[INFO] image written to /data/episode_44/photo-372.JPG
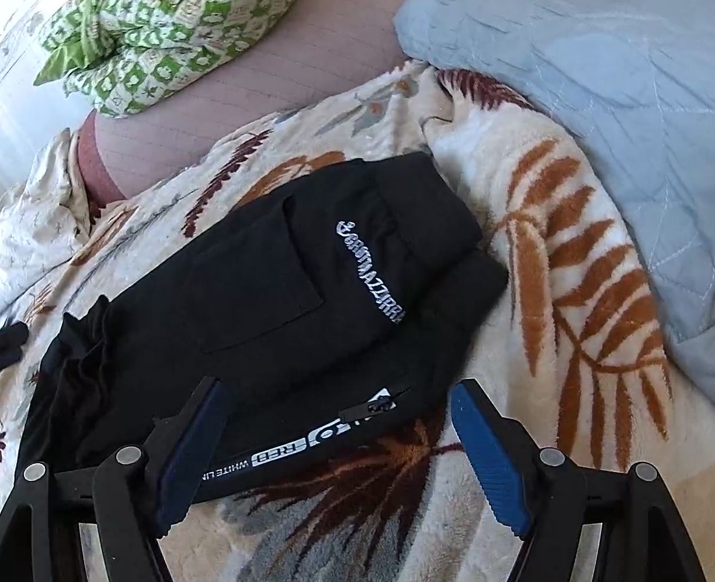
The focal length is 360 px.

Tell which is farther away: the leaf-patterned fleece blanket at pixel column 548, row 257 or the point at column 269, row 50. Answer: The point at column 269, row 50
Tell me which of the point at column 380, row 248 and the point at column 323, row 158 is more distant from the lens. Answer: The point at column 323, row 158
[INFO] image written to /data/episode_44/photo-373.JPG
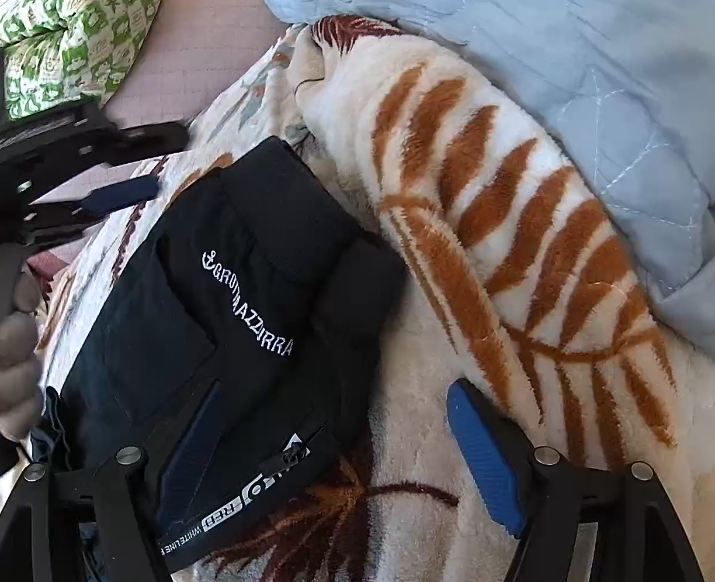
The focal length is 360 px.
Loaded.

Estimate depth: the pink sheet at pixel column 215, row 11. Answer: 37.6 cm
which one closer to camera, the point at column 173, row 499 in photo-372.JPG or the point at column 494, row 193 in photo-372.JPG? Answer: The point at column 173, row 499 in photo-372.JPG
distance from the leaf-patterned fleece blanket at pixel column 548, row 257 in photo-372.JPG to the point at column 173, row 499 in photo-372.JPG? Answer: 15.5 cm
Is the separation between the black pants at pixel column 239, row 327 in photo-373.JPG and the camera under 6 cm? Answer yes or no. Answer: No
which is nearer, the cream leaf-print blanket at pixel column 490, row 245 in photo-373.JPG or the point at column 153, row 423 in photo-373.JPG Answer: The cream leaf-print blanket at pixel column 490, row 245 in photo-373.JPG
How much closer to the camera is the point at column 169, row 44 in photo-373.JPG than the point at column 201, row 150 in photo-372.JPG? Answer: 16.7 cm
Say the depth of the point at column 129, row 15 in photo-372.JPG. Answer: 32.7 cm
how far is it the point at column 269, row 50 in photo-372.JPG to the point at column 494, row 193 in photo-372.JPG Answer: 48.9 cm
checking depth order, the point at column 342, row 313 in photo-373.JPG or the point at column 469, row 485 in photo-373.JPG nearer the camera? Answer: The point at column 469, row 485 in photo-373.JPG
